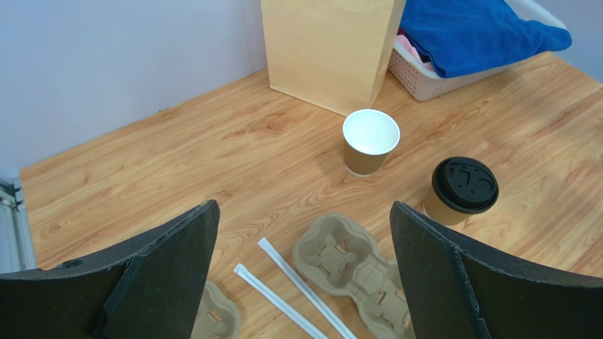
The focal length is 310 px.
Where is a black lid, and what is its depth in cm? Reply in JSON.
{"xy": [463, 180], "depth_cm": 41.9}
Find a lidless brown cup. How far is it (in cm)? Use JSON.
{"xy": [371, 131], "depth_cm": 48.0}
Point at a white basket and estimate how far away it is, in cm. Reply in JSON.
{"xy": [419, 79], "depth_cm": 57.1}
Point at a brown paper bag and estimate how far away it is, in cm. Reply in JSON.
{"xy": [330, 36], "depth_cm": 48.8}
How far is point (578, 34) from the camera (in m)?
0.72
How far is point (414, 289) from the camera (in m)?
0.12
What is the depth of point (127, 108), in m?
0.57
